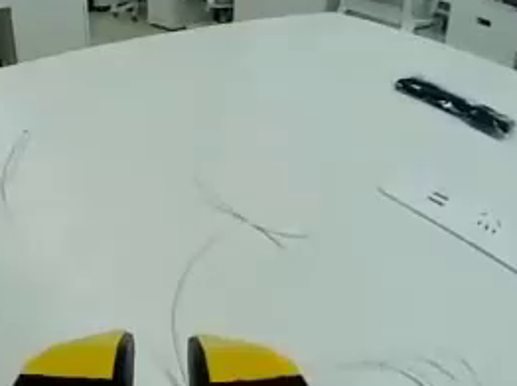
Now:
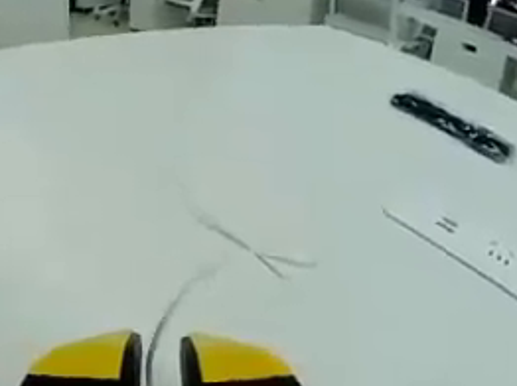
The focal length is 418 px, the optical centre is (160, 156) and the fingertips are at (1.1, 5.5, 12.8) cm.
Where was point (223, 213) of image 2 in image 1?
[232, 199]
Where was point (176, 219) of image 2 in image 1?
[190, 208]
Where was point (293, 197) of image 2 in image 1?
[294, 182]
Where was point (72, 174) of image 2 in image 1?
[103, 175]
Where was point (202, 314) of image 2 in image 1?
[208, 291]
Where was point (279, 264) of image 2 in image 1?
[278, 240]
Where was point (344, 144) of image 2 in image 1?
[345, 132]
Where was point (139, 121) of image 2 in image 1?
[159, 123]
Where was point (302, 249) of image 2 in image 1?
[299, 222]
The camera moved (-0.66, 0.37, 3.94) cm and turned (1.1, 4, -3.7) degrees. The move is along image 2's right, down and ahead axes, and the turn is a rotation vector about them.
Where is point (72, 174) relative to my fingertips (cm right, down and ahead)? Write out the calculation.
Same point in image 1: (103, 175)
Lens distortion: small
Corrected for the turn = (103, 175) rotated by (-1.1, -4, 3.7) degrees = (71, 179)
Disparity in y = 179 - 174 = 5 px, too small to triangulate
Depth ≈ 24.0 cm
Right of the camera = (x - centre x) · depth / focal length = (72 - 160) · 24.0 / 418 = -5.1 cm
Down from the camera = (y - centre y) · depth / focal length = (174 - 156) · 24.0 / 418 = 1.0 cm
Offset = (right, down, depth) - fingertips = (-5.1, 1.0, 24.0) - (1.1, 5.5, 12.8) = (-6.2, -4.5, 11.2) cm
Between the fingers? no
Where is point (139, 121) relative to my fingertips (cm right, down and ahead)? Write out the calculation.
Same point in image 1: (159, 123)
Lens distortion: small
Corrected for the turn = (159, 123) rotated by (-1.1, -4, 3.7) degrees = (132, 130)
Disparity in y = 130 - 121 = 9 px, too small to triangulate
Depth ≈ 31.2 cm
Right of the camera = (x - centre x) · depth / focal length = (139 - 160) · 31.2 / 418 = -1.6 cm
Down from the camera = (y - centre y) · depth / focal length = (121 - 156) · 31.2 / 418 = -2.6 cm
Offset = (right, down, depth) - fingertips = (-1.6, -2.6, 31.2) - (1.1, 5.5, 12.8) = (-2.7, -8.1, 18.4) cm
Between the fingers? no
